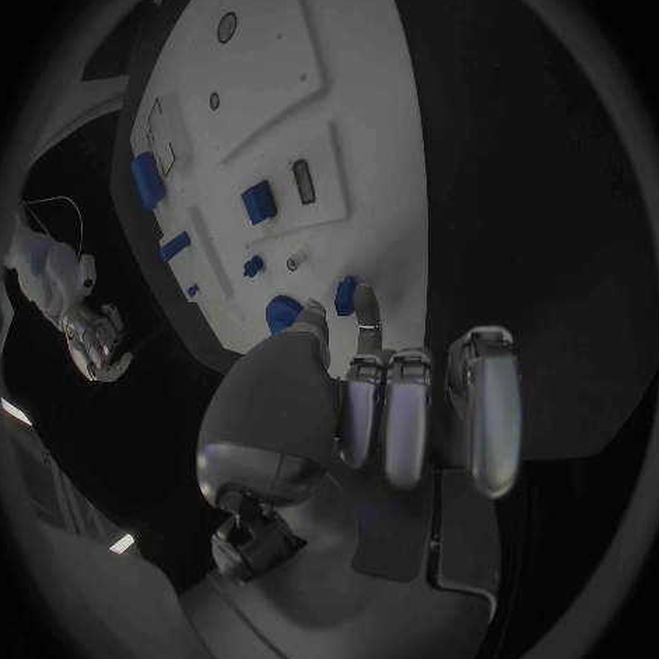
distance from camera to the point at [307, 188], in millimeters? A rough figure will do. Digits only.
113
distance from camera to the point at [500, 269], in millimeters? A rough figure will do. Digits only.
92
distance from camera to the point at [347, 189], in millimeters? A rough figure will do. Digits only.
111
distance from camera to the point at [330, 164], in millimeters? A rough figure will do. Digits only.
99
